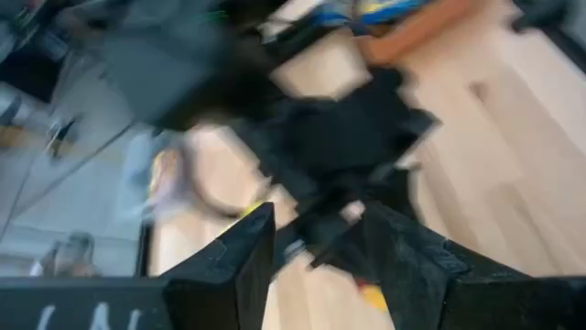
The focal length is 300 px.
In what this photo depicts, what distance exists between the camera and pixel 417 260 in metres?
0.070

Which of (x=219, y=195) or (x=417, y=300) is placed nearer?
(x=417, y=300)

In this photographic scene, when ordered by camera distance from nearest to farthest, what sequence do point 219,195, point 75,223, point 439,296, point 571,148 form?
point 439,296 → point 571,148 → point 219,195 → point 75,223

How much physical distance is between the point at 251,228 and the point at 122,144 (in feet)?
11.306

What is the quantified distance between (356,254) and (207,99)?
0.389 feet

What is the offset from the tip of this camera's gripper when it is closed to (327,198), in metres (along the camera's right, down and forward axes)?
(0.009, -0.001, 0.068)

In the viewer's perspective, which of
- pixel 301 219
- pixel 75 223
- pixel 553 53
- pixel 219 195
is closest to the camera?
pixel 301 219

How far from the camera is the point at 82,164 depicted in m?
3.405

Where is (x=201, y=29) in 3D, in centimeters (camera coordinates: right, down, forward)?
(-4.0, -5.9, 12.6)

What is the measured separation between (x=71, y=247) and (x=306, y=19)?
3163mm

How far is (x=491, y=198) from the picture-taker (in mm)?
308

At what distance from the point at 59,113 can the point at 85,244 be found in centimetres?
290.5

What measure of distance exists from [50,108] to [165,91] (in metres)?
5.734

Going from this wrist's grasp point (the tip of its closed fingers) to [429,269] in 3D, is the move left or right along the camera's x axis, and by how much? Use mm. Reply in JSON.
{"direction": "right", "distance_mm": 20}

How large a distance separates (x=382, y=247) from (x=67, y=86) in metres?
6.000

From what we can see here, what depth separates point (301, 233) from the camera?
174 millimetres

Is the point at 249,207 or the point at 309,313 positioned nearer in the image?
the point at 309,313

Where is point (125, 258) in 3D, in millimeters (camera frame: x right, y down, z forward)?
(-1243, 668, 2161)

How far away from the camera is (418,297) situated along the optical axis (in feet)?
0.230

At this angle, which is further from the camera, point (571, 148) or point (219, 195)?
point (219, 195)

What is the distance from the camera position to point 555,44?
33.3cm

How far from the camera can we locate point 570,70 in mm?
314

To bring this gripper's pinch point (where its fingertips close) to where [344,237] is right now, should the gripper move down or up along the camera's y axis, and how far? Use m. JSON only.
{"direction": "down", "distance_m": 0.020}

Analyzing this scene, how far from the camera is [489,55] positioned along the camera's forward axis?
369mm

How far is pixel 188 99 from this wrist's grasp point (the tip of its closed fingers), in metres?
0.078

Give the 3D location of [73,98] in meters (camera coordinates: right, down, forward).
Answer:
(-3.364, -1.053, 4.458)

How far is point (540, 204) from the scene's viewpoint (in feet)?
0.926
